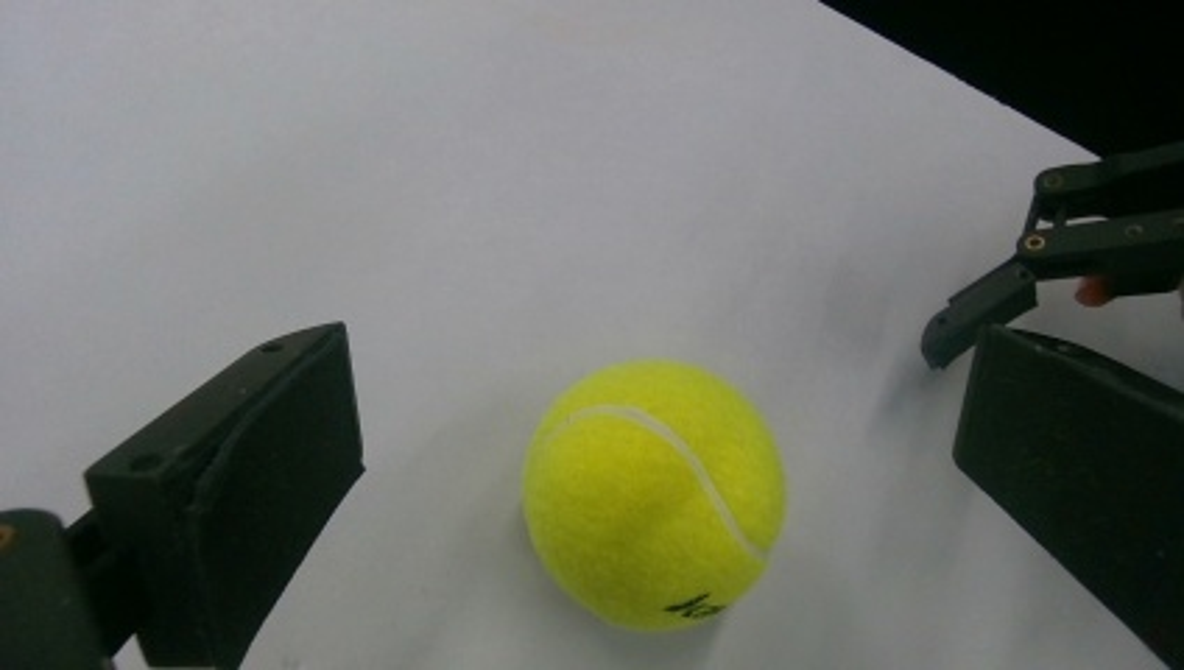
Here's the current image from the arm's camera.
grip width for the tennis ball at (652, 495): 2.4 inches
